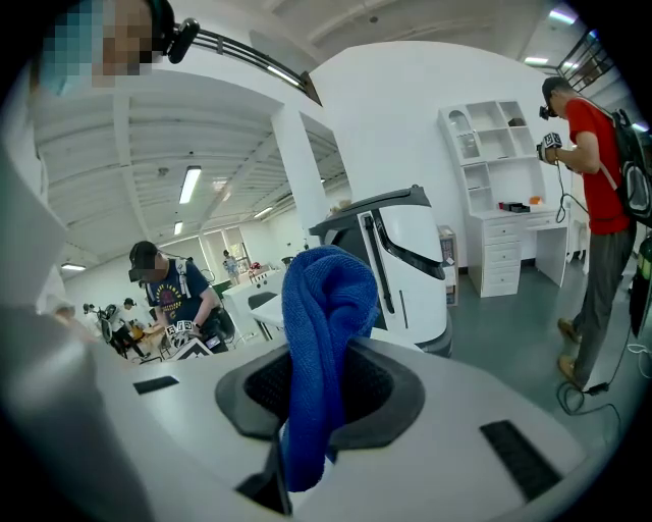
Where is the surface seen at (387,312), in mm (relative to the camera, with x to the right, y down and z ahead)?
(357, 301, 793)

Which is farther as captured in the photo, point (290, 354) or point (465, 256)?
point (465, 256)

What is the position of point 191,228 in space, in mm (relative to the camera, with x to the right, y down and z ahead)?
(-4580, -1019, 4331)

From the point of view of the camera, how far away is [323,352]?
80mm

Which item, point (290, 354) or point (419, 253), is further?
point (419, 253)

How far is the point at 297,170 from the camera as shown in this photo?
135.3 cm

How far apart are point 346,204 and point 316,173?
2.308ft

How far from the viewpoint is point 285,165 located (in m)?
1.400

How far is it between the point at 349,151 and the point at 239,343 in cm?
327.1

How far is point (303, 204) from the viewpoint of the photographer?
1413 millimetres

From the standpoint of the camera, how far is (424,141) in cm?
131.8

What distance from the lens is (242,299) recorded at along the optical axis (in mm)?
3063

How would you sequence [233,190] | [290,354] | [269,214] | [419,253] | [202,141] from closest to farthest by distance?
1. [290,354]
2. [419,253]
3. [202,141]
4. [233,190]
5. [269,214]

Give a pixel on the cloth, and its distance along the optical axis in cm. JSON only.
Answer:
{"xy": [321, 346], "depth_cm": 8.1}

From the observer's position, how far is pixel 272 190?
4.224m

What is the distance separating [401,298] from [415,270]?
15.8cm

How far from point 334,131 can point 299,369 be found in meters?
2.612

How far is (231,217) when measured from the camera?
4751mm
